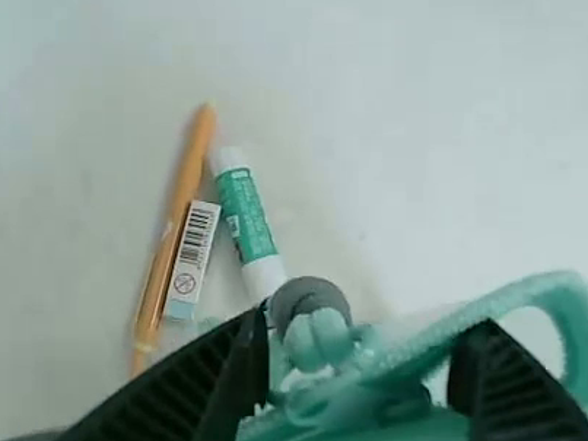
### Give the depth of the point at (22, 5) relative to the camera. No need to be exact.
36 centimetres

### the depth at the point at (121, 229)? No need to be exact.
33 centimetres

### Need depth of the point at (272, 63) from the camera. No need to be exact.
36 centimetres

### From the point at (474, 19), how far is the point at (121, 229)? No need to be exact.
22 centimetres

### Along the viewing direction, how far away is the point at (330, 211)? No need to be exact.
34 centimetres

